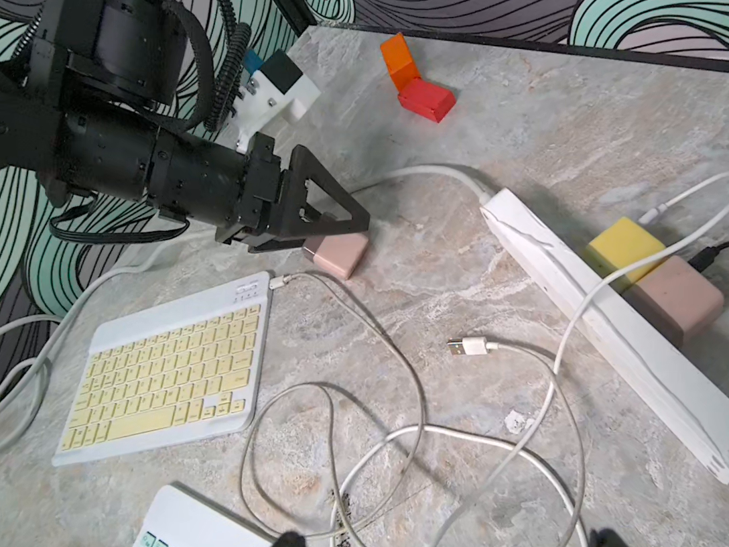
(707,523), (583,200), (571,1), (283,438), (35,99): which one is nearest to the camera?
(707,523)

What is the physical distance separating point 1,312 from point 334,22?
0.572 m

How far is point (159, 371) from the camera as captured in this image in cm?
49.2

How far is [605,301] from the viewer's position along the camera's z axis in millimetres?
251

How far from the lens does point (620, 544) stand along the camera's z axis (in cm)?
7.6

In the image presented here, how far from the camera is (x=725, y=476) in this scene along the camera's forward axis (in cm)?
19.6

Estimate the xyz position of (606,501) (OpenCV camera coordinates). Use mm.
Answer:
(140, 123, 236)

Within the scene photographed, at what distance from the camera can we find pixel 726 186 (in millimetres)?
278

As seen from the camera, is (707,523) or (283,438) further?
(283,438)

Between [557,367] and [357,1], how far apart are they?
55.3cm

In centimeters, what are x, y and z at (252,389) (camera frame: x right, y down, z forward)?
(-9.4, 9.6, 41.5)

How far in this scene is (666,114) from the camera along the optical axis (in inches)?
12.89

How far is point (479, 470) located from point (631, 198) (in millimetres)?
213

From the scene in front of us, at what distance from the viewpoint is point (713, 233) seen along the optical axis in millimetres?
270

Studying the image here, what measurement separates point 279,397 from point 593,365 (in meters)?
0.256

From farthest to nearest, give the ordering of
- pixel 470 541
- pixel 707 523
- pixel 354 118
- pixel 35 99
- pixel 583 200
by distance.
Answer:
1. pixel 354 118
2. pixel 583 200
3. pixel 35 99
4. pixel 470 541
5. pixel 707 523

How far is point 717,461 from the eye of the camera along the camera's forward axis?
0.194 m

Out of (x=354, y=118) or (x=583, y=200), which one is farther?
(x=354, y=118)

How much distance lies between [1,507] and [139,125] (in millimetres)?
428

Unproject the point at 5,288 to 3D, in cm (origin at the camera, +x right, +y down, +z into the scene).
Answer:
(-43.4, 2.0, 63.8)

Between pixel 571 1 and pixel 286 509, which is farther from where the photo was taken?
pixel 571 1

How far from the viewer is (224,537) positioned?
14.11 inches

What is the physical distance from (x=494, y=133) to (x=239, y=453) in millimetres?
344
